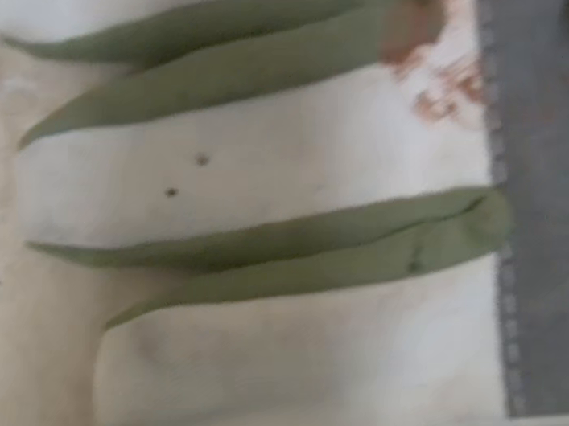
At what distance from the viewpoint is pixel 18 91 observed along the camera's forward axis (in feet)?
0.423

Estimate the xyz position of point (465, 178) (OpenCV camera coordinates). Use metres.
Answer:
(0.031, -0.005, 0.090)

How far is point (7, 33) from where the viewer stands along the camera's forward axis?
11.1 centimetres

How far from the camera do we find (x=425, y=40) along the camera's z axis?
0.093 meters

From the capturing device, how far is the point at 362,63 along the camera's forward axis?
0.309 ft

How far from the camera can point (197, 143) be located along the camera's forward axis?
100mm

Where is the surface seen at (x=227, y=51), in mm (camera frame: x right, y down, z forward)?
(-10, -26, 100)

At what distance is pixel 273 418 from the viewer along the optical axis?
0.095 meters

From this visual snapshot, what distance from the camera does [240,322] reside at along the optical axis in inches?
3.77

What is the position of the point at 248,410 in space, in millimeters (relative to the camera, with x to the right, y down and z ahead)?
(-6, 33, 96)

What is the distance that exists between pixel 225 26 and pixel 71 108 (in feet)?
0.107

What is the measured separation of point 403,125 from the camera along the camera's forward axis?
0.303ft

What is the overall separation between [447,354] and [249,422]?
0.037 meters

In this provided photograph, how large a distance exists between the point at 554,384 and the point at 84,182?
0.090 meters

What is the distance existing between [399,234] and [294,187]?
0.78 inches

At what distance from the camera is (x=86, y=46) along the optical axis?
0.108 m

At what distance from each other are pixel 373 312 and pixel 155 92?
0.176ft

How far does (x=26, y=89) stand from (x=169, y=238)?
0.055 metres
